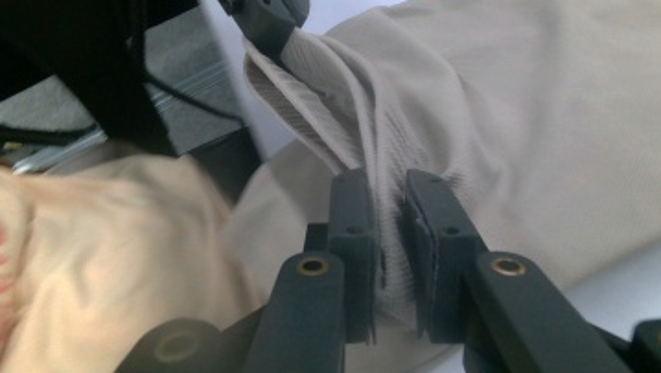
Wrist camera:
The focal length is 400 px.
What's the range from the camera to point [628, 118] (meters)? about 0.143 m
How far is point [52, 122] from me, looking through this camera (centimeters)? about 143.7 cm
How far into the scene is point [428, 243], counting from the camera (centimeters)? about 7.7 cm
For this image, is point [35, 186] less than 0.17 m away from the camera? no
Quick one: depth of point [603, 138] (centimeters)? about 13.8 cm
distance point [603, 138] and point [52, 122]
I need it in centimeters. about 169.7 cm
